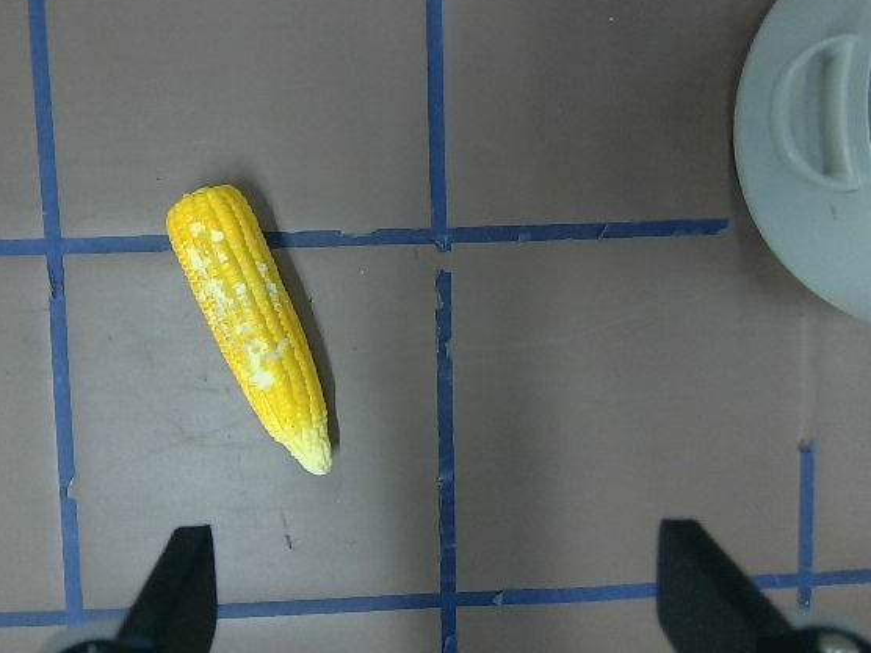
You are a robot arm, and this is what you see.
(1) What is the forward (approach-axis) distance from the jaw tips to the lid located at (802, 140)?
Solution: Around 8.5 in to go.
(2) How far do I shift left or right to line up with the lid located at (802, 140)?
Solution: Approximately 7.9 in to the right.
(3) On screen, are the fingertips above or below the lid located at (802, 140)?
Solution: In the photo, the fingertips are below the lid located at (802, 140).
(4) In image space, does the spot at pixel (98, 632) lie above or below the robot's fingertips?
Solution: The spot at pixel (98, 632) appears below the robot's fingertips in the camera image.
